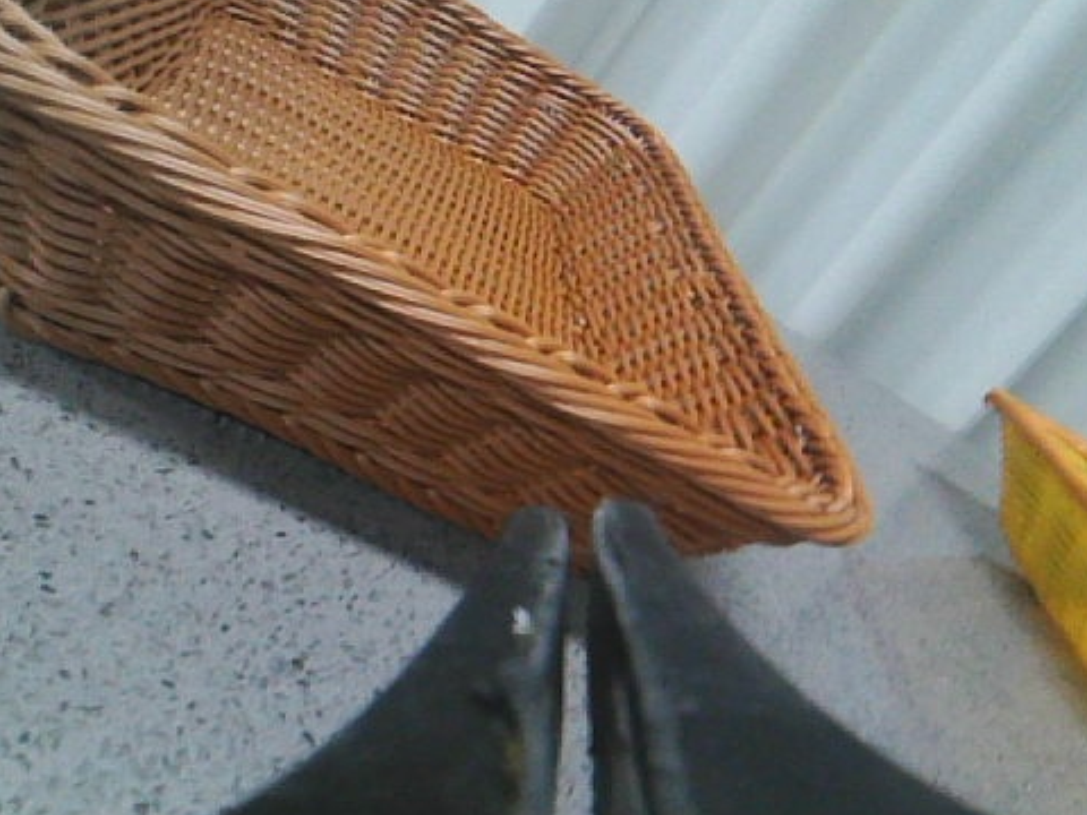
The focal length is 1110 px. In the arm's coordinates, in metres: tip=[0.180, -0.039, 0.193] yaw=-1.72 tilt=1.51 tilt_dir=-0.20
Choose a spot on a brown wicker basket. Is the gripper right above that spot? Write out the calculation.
Brown wicker basket: at (372, 189)
Where the gripper would land: below the image
Offset right in the image ~ -0.027 m
Offset up in the image ~ 0.298 m
Image right, in the arm's axes = (cos(yaw), sin(yaw)) = (cos(-1.72), sin(-1.72)) = (-0.149, -0.989)
Image up, in the arm's axes = (-sin(yaw), cos(yaw)) = (0.989, -0.149)
Move = offset right * image right + offset up * image up = -0.027 * (-0.149, -0.989) + 0.298 * (0.989, -0.149) = (0.299, -0.018) m
Target = tip + move = (0.180, -0.039) + (0.299, -0.018) = (0.479, -0.057) m
Distance to move = sqrt(0.299**2 + (-0.018)**2) = 0.300 m
Lined up (within 0.02 m)? 0.300 >= 0.02, so no
